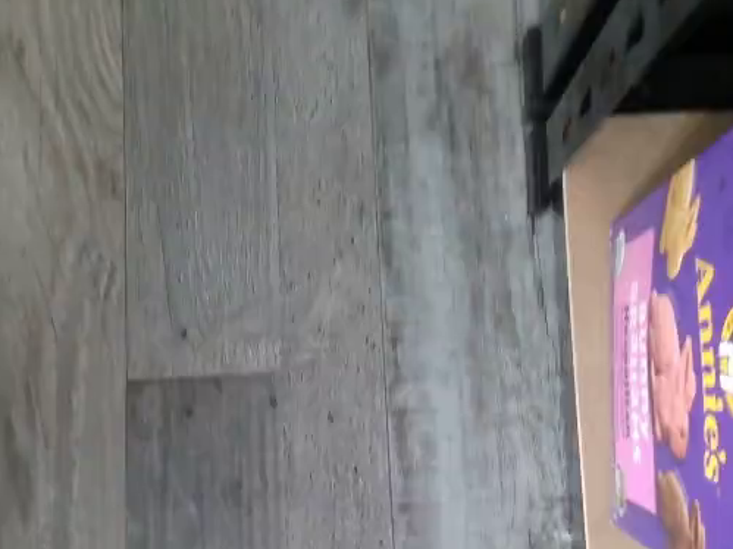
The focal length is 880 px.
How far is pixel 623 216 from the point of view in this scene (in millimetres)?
393

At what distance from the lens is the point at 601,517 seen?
405 mm

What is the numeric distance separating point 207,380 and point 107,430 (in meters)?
0.06

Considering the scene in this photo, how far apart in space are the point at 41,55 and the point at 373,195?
8.18 inches

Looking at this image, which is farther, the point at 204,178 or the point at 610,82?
the point at 204,178

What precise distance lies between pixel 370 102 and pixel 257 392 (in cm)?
17.6

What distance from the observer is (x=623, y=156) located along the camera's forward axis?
1.397 ft

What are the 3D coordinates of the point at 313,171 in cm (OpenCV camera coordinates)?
(-3.0, -5.9, 50.1)

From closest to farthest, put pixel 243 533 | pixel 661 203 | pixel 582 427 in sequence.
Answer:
pixel 661 203, pixel 582 427, pixel 243 533

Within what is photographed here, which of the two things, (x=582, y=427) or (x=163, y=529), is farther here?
(x=163, y=529)

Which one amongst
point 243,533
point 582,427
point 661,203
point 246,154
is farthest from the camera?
point 246,154

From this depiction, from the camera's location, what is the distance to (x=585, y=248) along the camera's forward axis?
42.1cm

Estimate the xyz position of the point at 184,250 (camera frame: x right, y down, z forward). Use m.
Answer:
(-0.102, -0.014, 0.495)

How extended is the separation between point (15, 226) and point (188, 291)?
0.343 ft

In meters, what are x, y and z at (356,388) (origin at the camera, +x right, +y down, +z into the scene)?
(-0.006, 0.062, 0.483)

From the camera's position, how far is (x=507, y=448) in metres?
0.48

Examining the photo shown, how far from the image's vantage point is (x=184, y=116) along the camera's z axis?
50.6cm

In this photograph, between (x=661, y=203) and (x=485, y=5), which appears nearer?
(x=661, y=203)

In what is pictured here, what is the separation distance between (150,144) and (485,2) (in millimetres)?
210

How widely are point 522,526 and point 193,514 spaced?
175 mm

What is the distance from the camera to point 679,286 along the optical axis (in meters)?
0.30

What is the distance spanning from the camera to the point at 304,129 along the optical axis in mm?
504

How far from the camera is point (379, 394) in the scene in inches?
18.98
